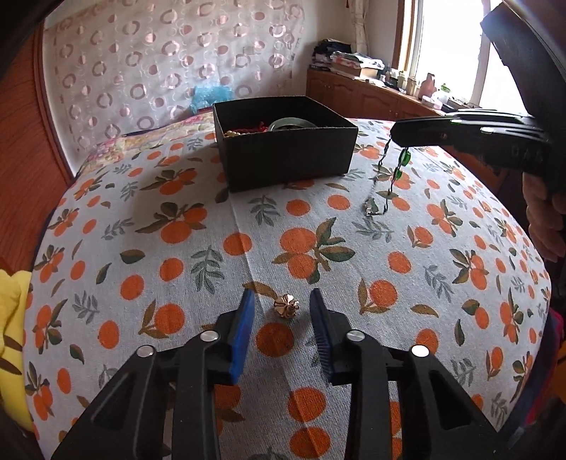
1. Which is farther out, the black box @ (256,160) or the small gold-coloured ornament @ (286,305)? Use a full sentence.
Measured from the camera, the farther of the black box @ (256,160) and the small gold-coloured ornament @ (286,305) is the black box.
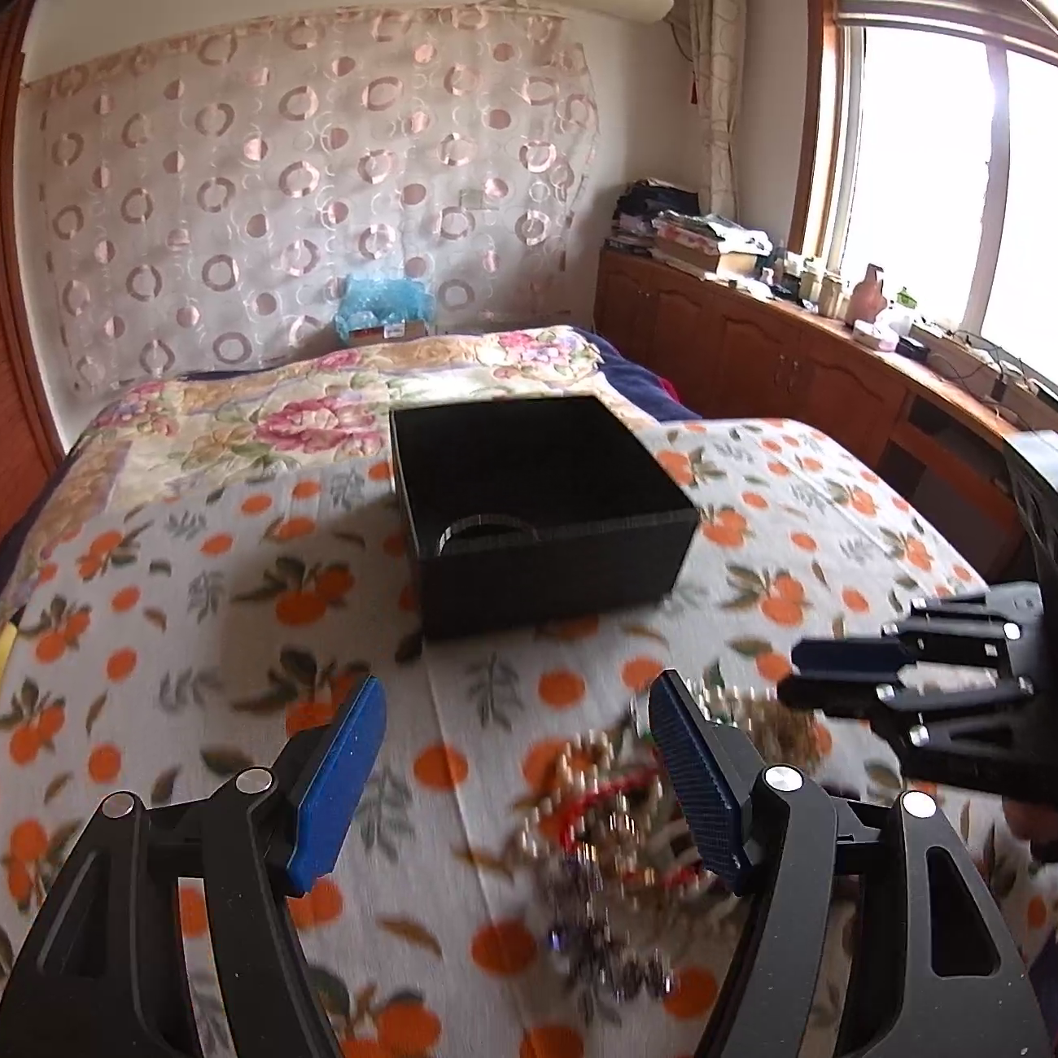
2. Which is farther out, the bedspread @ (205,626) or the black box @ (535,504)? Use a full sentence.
Measured from the camera, the farther of the bedspread @ (205,626) and the black box @ (535,504) is the black box.
